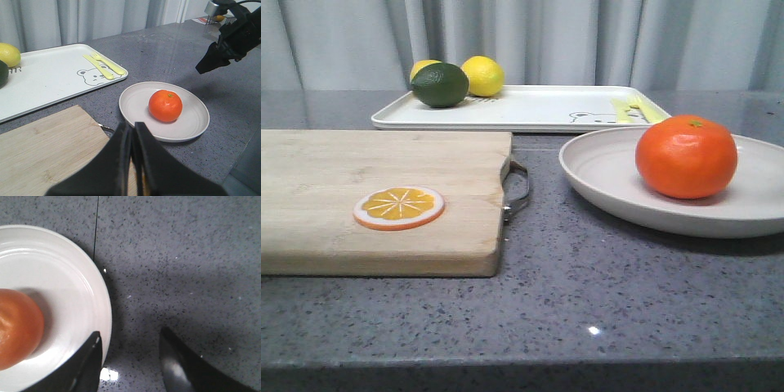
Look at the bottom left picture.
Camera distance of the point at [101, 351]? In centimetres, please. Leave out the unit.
10.5
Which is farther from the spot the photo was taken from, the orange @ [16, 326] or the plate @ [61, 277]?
plate
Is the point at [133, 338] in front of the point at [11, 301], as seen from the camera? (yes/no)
no
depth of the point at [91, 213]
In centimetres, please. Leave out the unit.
24.4
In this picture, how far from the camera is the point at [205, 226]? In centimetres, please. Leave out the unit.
24.1
